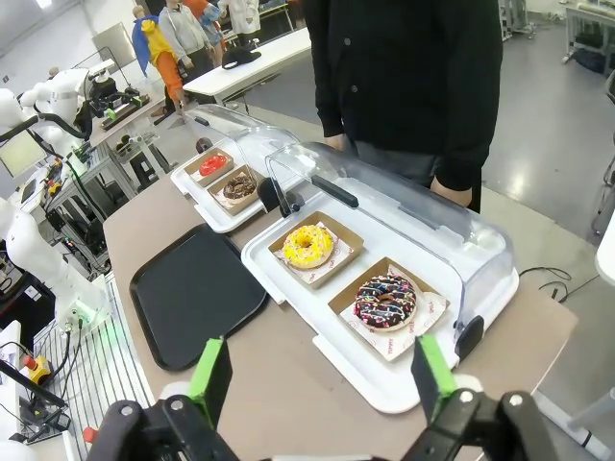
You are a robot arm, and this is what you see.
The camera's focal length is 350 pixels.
the spot at pixel (239, 303)/the spot at pixel (222, 181) closer to camera = The spot at pixel (239, 303).
the spot at pixel (406, 324)/the spot at pixel (233, 290) closer to camera = The spot at pixel (406, 324).
the spot at pixel (195, 343) depth value = 58.0 centimeters.
the spot at pixel (71, 441) depth estimate = 57.1 centimeters.
